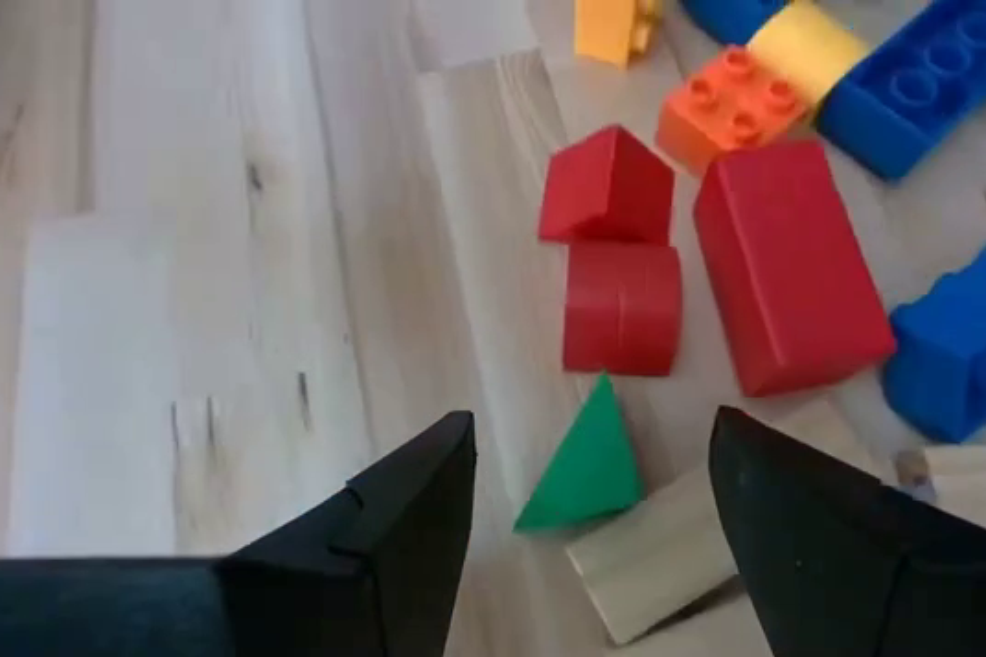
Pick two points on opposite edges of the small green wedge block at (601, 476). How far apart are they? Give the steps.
Actual span ≈ 2.1 cm
Opposite edges: (555, 449), (641, 499)
Span in pixels = √((641 − 555)² + (499 − 449)²) = 99 px
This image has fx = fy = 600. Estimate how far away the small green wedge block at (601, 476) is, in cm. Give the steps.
Depth = focal length × actual span / span in pixels = 600 × 2.1 / 99 = 12.7 cm
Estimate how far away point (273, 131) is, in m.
0.198
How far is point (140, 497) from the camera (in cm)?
15.7
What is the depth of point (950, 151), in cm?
18.8
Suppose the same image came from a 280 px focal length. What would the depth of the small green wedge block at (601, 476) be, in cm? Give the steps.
Depth = focal length × actual span / span in pixels = 280 × 2.1 / 99 = 5.9 cm
